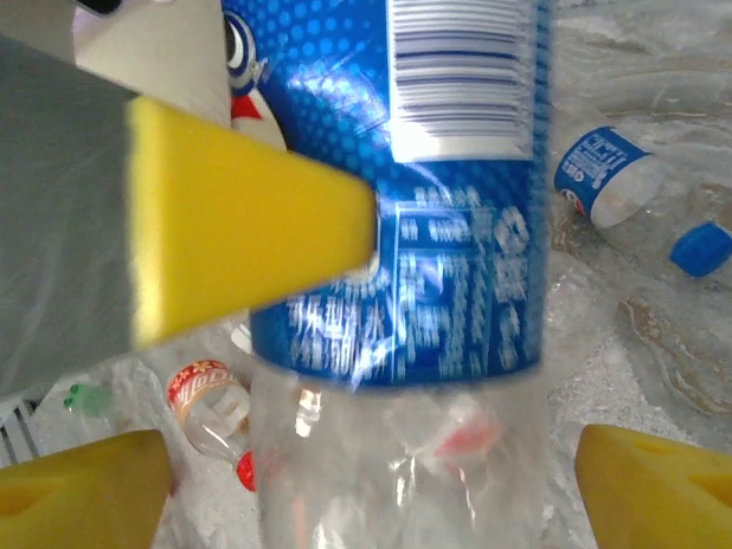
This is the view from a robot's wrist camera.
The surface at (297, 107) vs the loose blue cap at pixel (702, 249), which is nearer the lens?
The surface at (297, 107) is in front.
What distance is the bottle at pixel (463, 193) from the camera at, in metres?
The bottle at pixel (463, 193) sits about 0.075 m away.
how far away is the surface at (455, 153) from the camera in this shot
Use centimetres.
7.4 cm, roughly.
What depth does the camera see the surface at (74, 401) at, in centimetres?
It's roughly 53.1 cm from the lens.
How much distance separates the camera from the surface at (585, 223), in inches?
13.9 in from the camera.
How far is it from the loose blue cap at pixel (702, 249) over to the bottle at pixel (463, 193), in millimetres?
It comes to 258 mm.
